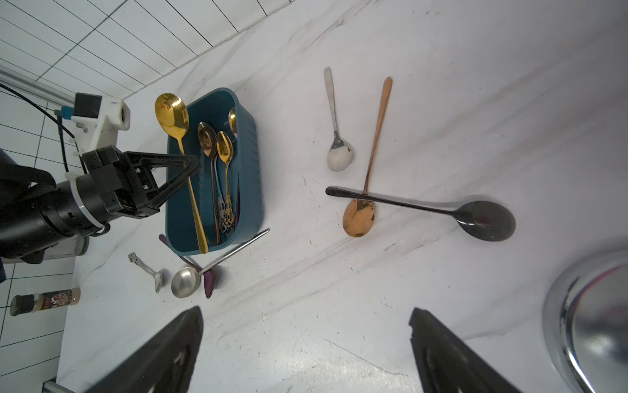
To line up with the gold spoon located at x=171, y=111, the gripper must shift left.
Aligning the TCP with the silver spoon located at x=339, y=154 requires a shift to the right.
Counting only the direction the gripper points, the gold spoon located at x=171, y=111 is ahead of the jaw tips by 28.1 cm.
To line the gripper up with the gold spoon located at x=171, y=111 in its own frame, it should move 20.2 cm left and 4.8 cm up.
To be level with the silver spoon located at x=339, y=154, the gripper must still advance 23.2 cm.
